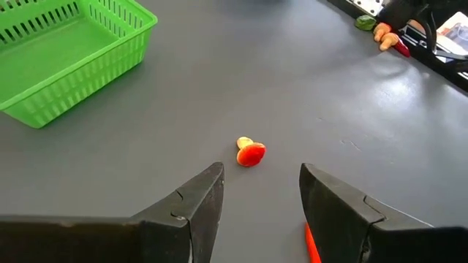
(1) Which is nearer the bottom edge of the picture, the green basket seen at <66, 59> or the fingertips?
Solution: the fingertips
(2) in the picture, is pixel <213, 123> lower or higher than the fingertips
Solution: higher
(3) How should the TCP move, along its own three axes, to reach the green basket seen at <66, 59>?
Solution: 0.184 m left, 0.045 m up, 0.154 m forward
